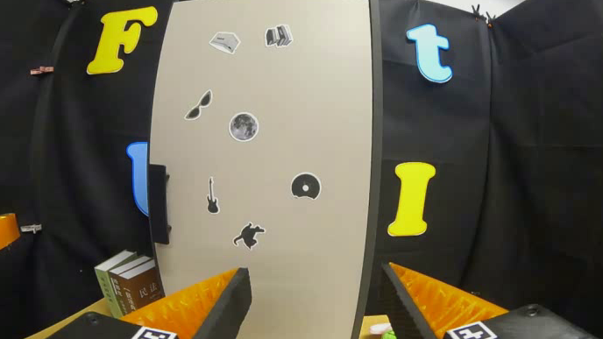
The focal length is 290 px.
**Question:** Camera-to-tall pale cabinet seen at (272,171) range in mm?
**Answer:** 397

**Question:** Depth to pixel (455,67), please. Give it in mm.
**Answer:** 864

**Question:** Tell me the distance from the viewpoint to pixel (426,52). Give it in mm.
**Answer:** 844

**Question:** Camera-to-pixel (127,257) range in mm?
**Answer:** 582

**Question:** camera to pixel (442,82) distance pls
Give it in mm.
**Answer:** 861

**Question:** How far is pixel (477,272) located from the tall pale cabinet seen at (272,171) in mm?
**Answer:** 1006

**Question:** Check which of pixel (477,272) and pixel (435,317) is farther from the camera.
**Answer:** pixel (477,272)

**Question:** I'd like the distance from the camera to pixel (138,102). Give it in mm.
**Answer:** 727

